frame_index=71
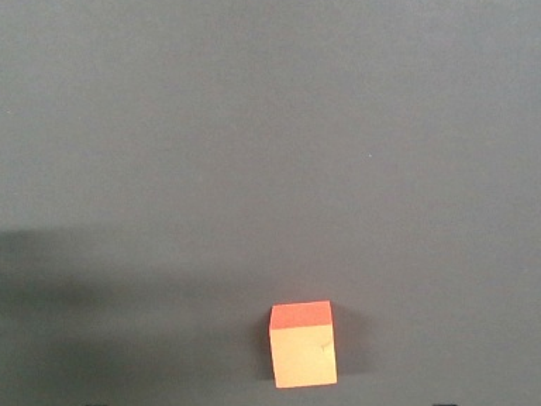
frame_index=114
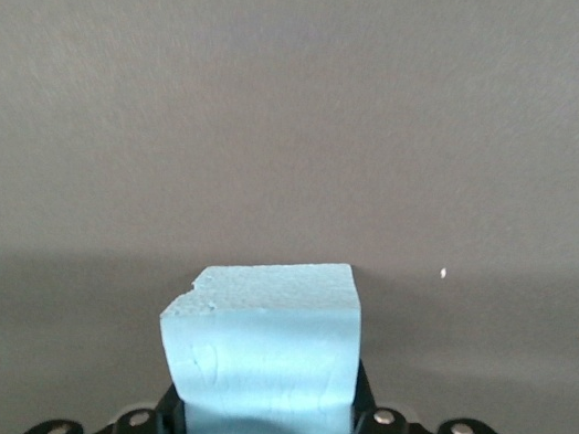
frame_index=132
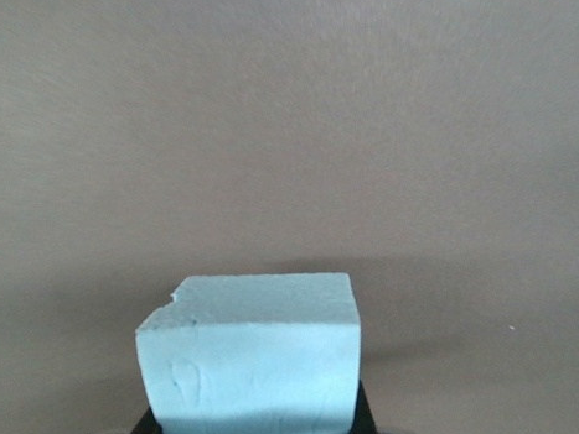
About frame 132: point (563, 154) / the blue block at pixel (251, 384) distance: 6.5 in
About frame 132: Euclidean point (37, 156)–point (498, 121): 7.5 in
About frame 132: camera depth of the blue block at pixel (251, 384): 4.7 in
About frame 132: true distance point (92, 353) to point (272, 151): 4.8 in
